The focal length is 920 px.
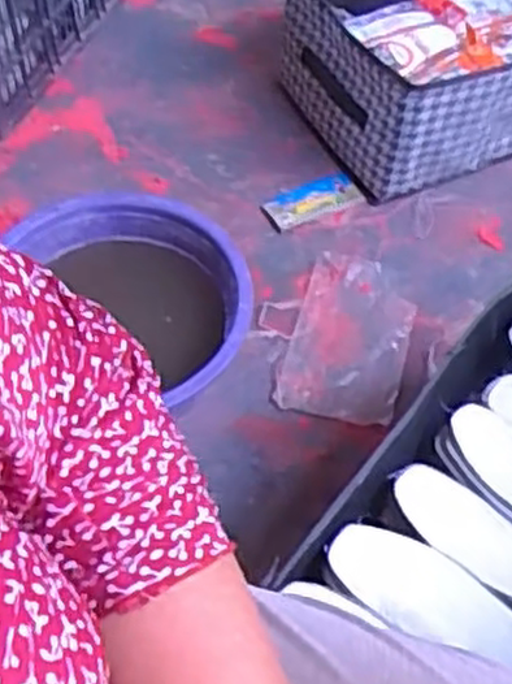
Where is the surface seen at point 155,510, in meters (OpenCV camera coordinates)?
(-0.041, 0.068, 0.371)

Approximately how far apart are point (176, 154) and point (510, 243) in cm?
46.6

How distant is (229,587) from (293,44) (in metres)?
1.021

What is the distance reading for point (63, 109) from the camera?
133.0 cm

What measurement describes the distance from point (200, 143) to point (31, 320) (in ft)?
3.184

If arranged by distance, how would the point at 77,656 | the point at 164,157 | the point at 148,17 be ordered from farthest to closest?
the point at 148,17 → the point at 164,157 → the point at 77,656

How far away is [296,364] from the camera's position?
40.43 inches

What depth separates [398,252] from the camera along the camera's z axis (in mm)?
1112

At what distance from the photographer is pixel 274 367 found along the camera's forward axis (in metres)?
1.027

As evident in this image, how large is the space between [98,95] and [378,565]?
868mm

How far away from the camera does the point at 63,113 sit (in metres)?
1.325

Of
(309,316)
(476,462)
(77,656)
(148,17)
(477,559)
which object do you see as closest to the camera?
(77,656)

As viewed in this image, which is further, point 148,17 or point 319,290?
point 148,17

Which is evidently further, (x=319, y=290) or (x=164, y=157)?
(x=164, y=157)

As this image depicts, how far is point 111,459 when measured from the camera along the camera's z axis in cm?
37.2

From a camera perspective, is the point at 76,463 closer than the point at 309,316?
Yes

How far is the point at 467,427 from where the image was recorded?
83.0 cm

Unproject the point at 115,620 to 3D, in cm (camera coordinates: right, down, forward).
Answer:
(-5.5, 10.8, 35.3)

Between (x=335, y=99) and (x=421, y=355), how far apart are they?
0.362 metres

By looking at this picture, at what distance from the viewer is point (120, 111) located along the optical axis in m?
1.330

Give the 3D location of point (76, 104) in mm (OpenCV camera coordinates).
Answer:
(-263, -346, 1333)

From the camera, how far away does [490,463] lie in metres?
0.810

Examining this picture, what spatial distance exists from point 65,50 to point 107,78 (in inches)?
3.90
